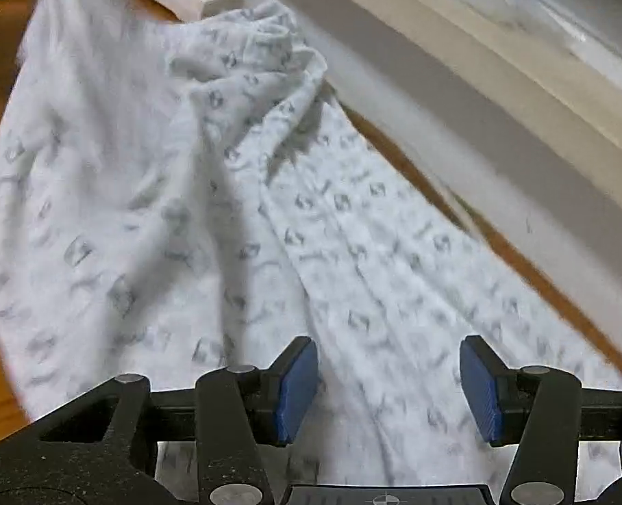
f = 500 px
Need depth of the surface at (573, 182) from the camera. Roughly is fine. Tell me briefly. Close to 292mm.
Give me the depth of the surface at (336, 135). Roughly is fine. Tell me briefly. 348mm, roughly.
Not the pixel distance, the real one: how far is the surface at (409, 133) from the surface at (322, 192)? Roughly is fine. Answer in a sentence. It comes to 107mm.
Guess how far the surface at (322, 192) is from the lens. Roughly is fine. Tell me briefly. Looks like 306mm.
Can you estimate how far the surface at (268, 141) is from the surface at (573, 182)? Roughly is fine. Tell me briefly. Roughly 193mm.
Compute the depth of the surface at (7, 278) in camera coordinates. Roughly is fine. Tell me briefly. About 194mm from the camera.
